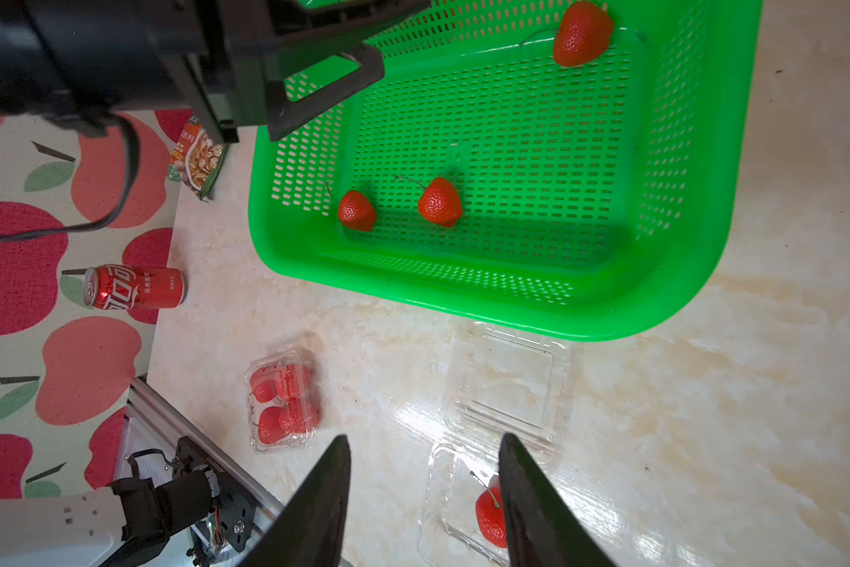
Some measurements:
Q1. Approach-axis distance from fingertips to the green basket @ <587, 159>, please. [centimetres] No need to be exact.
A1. Still 22 centimetres.

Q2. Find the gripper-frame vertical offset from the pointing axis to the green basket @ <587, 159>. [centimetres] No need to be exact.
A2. Move 5 centimetres up.

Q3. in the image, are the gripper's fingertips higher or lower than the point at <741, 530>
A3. The gripper's fingertips are higher in the image.

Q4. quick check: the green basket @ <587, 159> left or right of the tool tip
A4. Right, judging by the image.

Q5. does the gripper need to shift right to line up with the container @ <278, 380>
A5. no

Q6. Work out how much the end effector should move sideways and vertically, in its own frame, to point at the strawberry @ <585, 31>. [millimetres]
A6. The gripper should go 126 millimetres right and 137 millimetres up.

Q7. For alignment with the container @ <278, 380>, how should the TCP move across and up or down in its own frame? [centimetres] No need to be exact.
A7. Aligning the claw with the container @ <278, 380> in the end effector's frame takes 17 centimetres left and 19 centimetres down.

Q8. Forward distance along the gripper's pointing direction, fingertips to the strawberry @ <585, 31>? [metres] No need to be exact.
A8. 0.24 metres along the approach axis.

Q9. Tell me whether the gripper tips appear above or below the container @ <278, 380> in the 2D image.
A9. In the 2D image, the gripper tips are below the container @ <278, 380>.

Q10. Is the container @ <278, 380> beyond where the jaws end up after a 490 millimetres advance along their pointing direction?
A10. no

